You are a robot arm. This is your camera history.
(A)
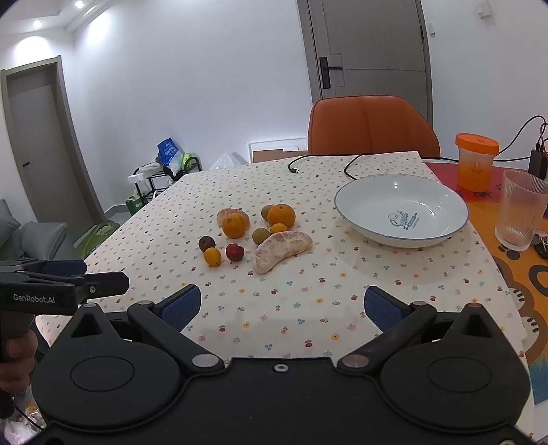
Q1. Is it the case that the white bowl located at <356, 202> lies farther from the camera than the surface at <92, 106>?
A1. nope

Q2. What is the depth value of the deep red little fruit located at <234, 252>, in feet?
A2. The deep red little fruit located at <234, 252> has a depth from the camera of 1.1 feet.

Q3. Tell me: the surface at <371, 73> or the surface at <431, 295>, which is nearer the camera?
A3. Between the surface at <371, 73> and the surface at <431, 295>, the one that comes first in depth is the surface at <431, 295>.

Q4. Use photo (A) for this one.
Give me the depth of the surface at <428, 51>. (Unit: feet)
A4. Seen from the camera, the surface at <428, 51> lies at a depth of 4.2 feet.

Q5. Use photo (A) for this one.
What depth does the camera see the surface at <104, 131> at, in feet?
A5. The surface at <104, 131> lies at roughly 6.8 feet from the camera.

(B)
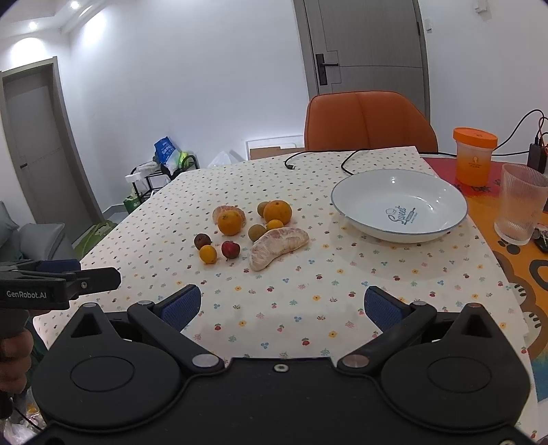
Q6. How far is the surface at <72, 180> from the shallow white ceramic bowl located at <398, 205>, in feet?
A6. The segment joining the surface at <72, 180> and the shallow white ceramic bowl located at <398, 205> has a length of 10.0 feet.

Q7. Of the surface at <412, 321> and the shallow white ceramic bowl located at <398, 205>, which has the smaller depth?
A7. Of the surface at <412, 321> and the shallow white ceramic bowl located at <398, 205>, the camera is closer to the surface at <412, 321>.

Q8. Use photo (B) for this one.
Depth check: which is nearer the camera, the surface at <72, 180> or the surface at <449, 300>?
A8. The surface at <72, 180> and the surface at <449, 300> differ in depth, and the closer of them is the surface at <449, 300>.

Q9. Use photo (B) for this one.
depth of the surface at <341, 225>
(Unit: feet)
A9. The surface at <341, 225> lies at roughly 1.2 feet from the camera.

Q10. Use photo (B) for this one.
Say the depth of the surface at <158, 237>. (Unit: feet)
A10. In camera coordinates, the surface at <158, 237> has a depth of 1.4 feet.

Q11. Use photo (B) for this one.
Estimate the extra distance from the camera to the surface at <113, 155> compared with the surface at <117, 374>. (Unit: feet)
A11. The camera's distance to the surface at <113, 155> is greater than its distance to the surface at <117, 374> by 7.0 feet.

